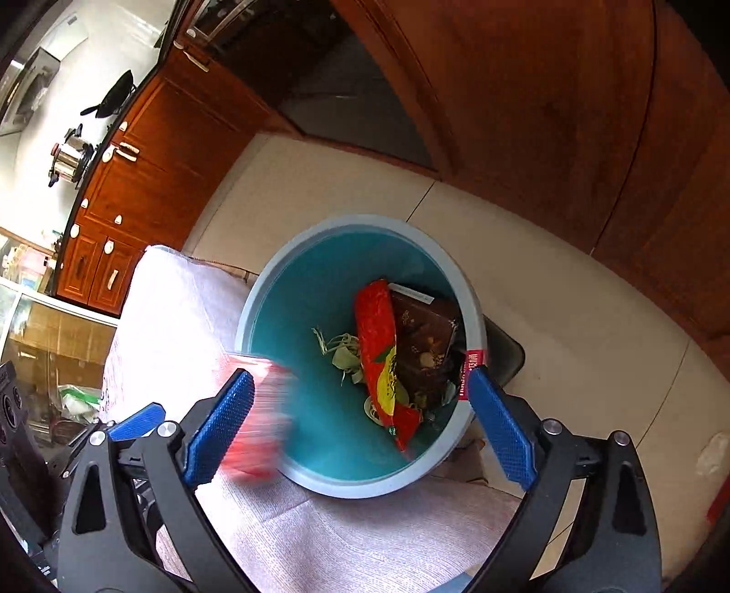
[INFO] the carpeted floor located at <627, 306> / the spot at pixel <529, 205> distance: Not in frame
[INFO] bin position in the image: <292, 292>
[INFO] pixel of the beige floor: <570, 292>
